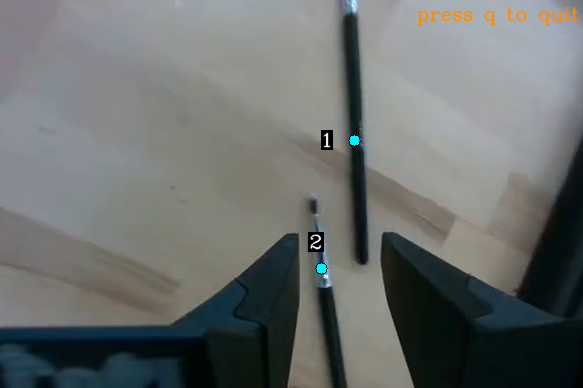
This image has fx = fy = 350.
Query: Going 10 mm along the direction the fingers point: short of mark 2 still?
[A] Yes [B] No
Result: [A] Yes
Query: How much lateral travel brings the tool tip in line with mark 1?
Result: 7 mm to the right
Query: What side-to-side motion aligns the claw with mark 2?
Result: 7 mm to the left
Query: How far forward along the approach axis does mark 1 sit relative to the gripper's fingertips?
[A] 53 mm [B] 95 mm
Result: [A] 53 mm
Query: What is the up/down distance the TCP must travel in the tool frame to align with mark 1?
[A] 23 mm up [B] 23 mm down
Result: [A] 23 mm up
